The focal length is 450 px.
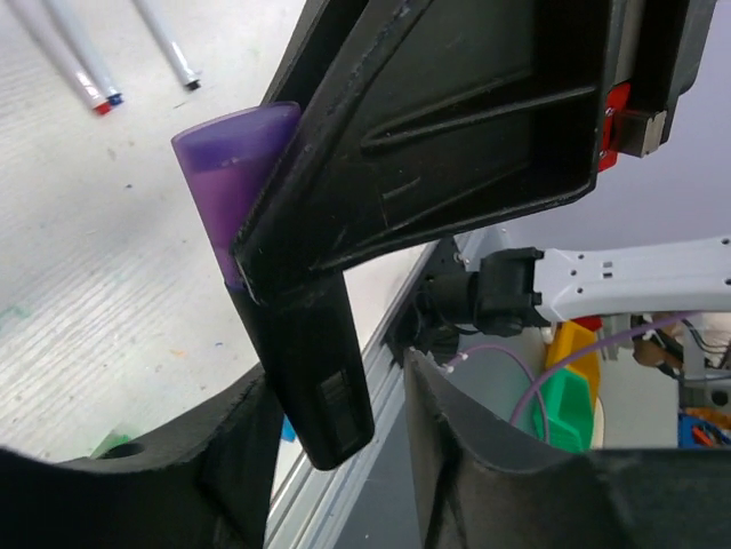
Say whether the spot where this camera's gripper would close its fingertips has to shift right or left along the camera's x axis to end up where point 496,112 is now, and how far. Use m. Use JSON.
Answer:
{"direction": "right", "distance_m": 0.031}

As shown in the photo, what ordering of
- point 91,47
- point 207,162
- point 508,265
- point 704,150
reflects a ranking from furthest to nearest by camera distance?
point 704,150 → point 508,265 → point 91,47 → point 207,162

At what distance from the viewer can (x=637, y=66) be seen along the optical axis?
0.093 metres

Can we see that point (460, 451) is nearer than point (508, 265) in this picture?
Yes

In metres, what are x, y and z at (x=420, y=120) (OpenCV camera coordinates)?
(0.009, -0.029, 0.081)

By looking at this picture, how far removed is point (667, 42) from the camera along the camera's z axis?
0.288 feet

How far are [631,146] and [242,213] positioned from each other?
0.087 m

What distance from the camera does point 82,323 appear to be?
9.94 inches

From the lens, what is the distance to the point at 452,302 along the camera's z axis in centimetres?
50.4

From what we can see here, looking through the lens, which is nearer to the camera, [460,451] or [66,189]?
[460,451]

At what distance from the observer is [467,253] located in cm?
65.3

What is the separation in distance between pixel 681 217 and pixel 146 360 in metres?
0.726

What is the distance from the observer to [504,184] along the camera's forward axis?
0.098 metres

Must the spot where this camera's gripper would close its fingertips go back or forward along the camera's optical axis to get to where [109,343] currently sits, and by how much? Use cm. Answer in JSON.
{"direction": "forward", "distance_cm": 11.5}

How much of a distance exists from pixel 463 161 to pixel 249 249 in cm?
4.6

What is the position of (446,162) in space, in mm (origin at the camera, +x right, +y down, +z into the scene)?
(15, -23, 88)

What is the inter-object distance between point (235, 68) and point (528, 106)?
0.322 metres

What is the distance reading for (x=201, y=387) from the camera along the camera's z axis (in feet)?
1.020

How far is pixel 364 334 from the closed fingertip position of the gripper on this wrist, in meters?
0.317

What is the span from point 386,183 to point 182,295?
0.257m

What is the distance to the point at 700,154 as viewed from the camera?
59.3 centimetres

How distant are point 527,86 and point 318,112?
0.042 m

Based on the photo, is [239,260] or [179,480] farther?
[239,260]

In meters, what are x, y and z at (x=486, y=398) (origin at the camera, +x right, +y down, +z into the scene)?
(0.174, 0.185, 0.685)

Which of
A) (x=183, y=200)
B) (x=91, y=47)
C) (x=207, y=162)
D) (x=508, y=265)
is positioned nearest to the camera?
(x=207, y=162)

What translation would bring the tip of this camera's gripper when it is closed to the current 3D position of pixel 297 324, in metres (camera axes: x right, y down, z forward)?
(-0.009, -0.014, -0.045)

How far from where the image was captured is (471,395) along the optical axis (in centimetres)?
64.4
